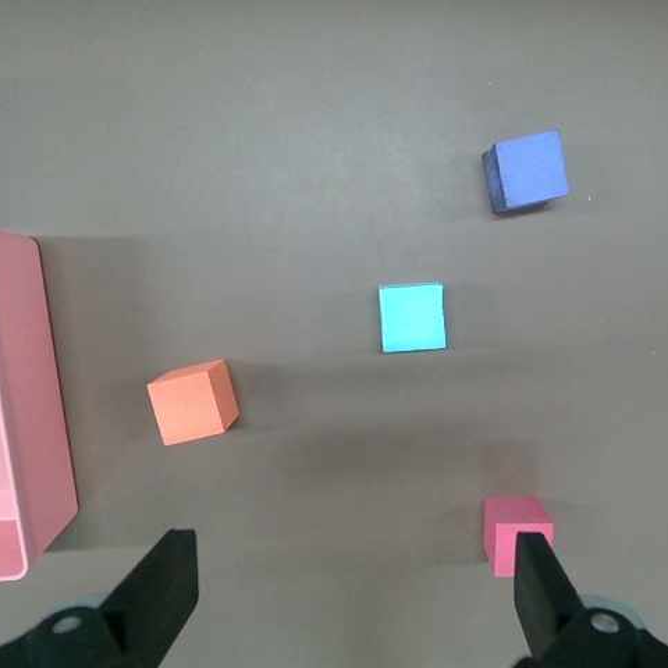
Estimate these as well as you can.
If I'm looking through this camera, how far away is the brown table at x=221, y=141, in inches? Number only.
21
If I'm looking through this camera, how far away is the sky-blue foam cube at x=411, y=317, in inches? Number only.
20
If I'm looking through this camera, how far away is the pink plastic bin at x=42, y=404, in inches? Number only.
21
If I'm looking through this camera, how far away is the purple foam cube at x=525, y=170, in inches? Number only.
19
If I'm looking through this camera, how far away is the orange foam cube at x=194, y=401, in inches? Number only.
20
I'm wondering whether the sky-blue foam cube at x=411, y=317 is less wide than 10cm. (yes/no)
Yes
